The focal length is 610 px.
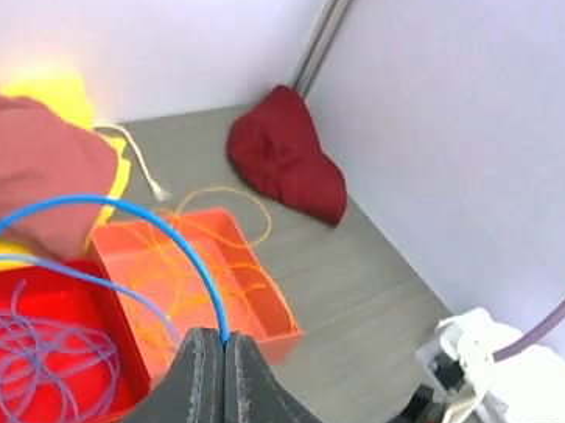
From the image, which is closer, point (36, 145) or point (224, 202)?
point (36, 145)

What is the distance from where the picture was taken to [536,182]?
81.9 centimetres

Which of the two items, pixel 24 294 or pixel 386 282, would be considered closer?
pixel 24 294

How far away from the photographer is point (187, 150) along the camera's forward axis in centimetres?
91.4

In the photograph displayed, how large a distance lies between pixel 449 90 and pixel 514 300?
307 mm

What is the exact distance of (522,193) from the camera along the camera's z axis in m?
0.836

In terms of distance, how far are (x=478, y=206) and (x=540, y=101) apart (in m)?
0.162

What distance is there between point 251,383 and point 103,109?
81.6 cm

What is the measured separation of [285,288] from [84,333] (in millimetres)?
272

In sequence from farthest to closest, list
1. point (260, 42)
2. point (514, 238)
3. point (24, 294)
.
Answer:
point (260, 42) > point (514, 238) > point (24, 294)

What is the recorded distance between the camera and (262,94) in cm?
106.0

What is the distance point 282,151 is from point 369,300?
26.4 centimetres

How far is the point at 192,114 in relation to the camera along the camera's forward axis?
3.203 feet

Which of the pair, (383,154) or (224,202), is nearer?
(224,202)

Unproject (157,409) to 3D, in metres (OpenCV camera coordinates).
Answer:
(-0.019, 0.030, 0.089)

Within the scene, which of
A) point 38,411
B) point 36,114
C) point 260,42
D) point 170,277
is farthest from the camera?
point 260,42

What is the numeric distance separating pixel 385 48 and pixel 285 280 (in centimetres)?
39.0

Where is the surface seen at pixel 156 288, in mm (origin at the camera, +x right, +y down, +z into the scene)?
(-150, 92, 715)

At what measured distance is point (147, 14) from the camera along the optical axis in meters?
0.790

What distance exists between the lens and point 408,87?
0.931 meters

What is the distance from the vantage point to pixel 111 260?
2.350 ft

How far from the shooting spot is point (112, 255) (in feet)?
2.358

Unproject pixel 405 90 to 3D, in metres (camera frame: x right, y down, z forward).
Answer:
(0.179, -0.176, 0.937)
